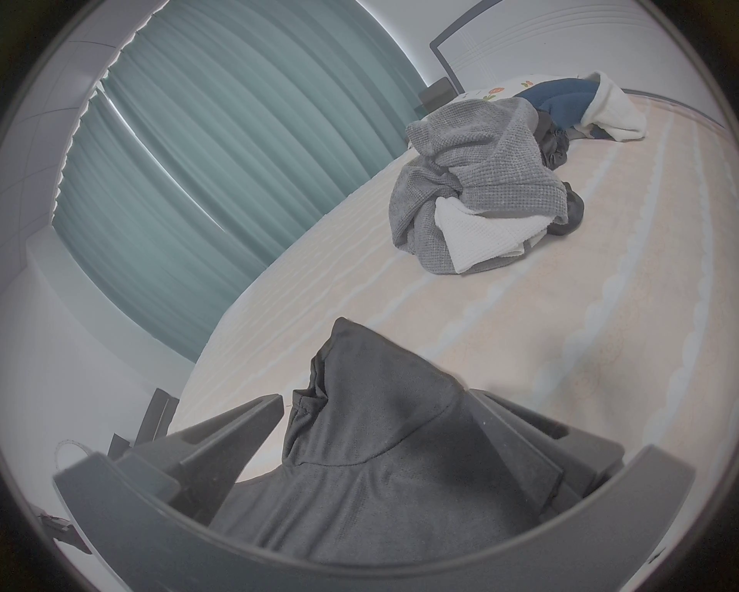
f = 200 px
distance camera the point at column 353, row 236
[centimetres] No need to be exact. Answer in JSON.
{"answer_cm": 47}
What's the z-distance of the point at column 343, row 350 from the camera? [centimetres] No need to be exact. Answer in JSON.
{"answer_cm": 21}
What's the camera's distance to the point at column 368, row 189? [centimetres] No need to be exact. Answer in JSON.
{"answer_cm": 77}
So is the point at column 275, row 128 further from the camera than 200 cm, would you say? Answer in JSON.
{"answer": false}
The point at column 353, row 236 is how far from the point at column 275, row 128? [centimetres] No need to be exact. Answer in JSON.
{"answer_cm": 113}
i need the depth for the point at column 417, row 320
[centimetres] No need to be exact. Answer in JSON.
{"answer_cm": 19}
What distance is there between the point at column 343, row 350 and the point at column 368, row 189? [centimetres] No need to be exact. Answer in JSON.
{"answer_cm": 75}
Report the depth value at the point at column 440, row 318. [centimetres] No need to be exact. Answer in JSON.
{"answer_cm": 17}
